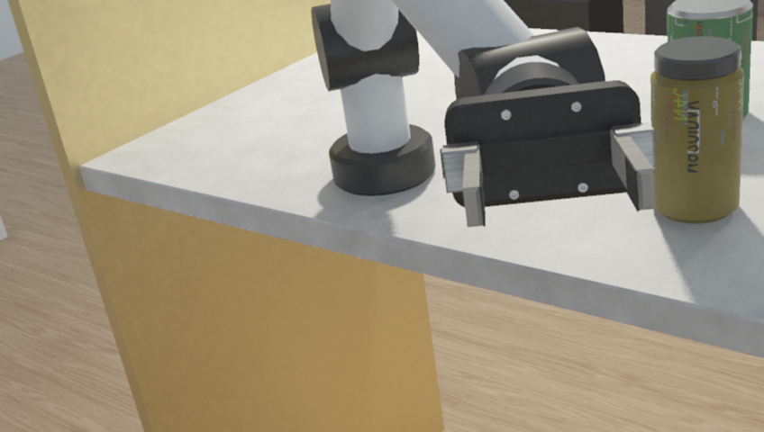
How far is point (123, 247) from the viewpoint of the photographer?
108.1 cm

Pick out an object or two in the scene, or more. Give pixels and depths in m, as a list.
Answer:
- jar [697,128]: 0.673 m

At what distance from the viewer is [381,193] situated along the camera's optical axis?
0.83 metres

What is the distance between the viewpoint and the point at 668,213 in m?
0.72

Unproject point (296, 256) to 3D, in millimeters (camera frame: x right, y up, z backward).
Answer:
(-121, -57, -1327)

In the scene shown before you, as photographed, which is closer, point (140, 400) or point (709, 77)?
point (709, 77)

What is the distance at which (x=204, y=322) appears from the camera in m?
1.21

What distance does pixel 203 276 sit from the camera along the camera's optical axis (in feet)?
3.90

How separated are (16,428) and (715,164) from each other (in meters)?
1.67

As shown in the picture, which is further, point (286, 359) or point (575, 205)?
point (286, 359)

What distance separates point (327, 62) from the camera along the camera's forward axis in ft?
2.58

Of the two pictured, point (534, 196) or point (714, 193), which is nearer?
point (534, 196)

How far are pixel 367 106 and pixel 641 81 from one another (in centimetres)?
35.4

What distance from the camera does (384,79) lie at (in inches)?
31.95

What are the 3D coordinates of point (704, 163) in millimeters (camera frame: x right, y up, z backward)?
(236, 39, -684)

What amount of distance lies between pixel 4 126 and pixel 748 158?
3570 millimetres

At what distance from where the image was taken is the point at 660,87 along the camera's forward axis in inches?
26.69

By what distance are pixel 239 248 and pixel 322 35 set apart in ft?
1.68
